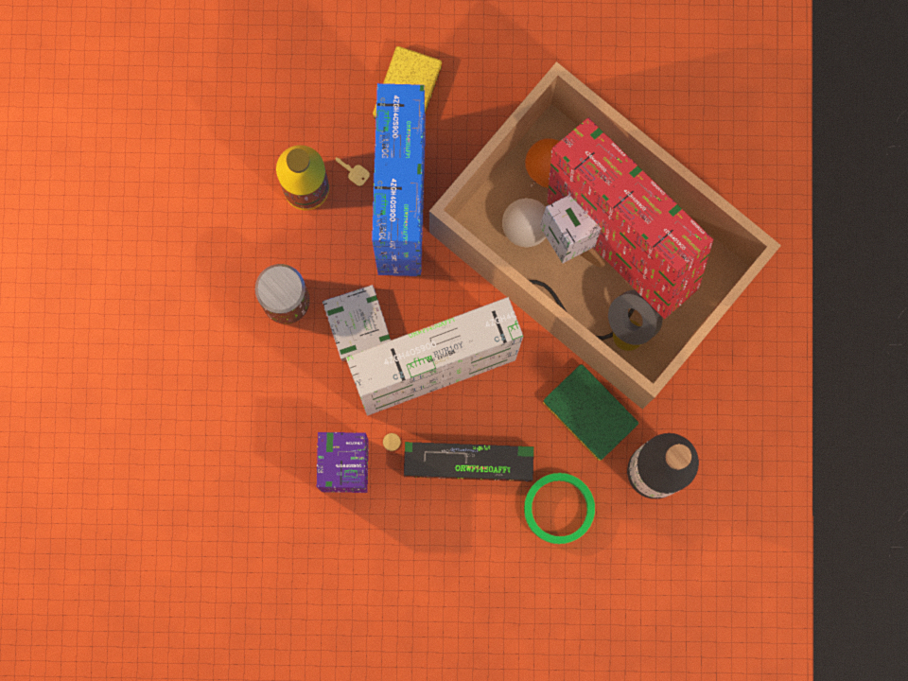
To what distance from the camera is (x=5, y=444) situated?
299.6cm

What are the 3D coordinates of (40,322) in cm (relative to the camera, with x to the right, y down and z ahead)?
(-56.7, -2.5, 301.7)

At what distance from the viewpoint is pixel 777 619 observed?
117.22 inches

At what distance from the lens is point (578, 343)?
114.93 inches

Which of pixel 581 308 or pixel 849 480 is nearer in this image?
pixel 581 308

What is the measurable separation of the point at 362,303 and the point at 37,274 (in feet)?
1.480

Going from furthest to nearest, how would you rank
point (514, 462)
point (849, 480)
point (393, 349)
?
point (849, 480)
point (514, 462)
point (393, 349)

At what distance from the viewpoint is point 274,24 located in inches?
120.85

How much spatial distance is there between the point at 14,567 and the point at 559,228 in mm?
869

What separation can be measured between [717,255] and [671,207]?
0.929 ft

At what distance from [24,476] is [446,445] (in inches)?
22.73

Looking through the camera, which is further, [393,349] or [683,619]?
[683,619]

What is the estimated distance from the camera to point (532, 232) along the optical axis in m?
2.974

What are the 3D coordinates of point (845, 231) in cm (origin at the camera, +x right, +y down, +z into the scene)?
(66.5, -18.6, 373.9)

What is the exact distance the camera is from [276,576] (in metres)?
2.978

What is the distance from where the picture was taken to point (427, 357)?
273.7 cm

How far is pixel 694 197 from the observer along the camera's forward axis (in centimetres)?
292.1
